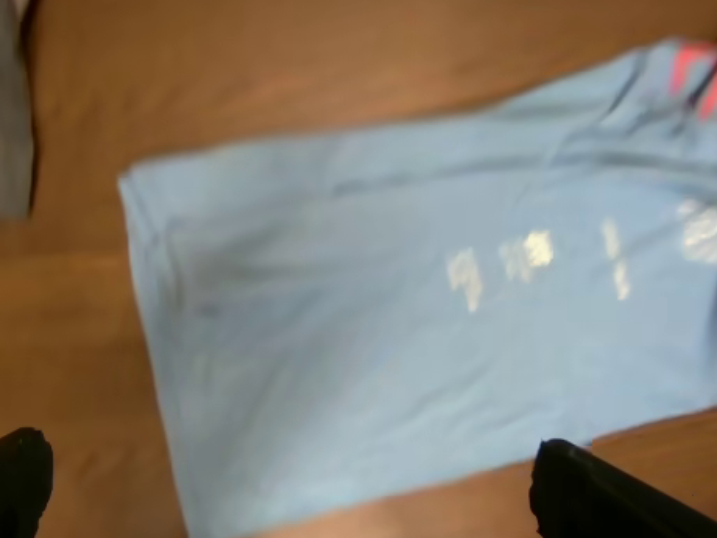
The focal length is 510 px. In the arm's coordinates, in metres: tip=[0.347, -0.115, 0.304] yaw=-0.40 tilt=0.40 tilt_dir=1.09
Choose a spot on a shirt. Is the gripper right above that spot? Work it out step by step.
Shirt: at (418, 293)
Where the gripper would land: (279, 298)
Error right in the image ~ 0.111 m
Error up in the image ~ 0.005 m
Image right, in the arm's axes = (cos(yaw), sin(yaw)) = (cos(-0.40), sin(-0.40)) = (0.921, -0.389)
Image up, in the arm's axes = (-sin(yaw), cos(yaw)) = (0.389, 0.921)
Move = error right * image right + error up * image up = 0.111 * (0.921, -0.389) + 0.005 * (0.389, 0.921) = (0.104, -0.039) m
New position = tip + move = (0.347, -0.115) + (0.104, -0.039) = (0.451, -0.154) m
Length of the move = sqrt(0.104**2 + (-0.039)**2) = 0.111 m
Lined up (within 0.02 m)? 0.111 >= 0.02, so no
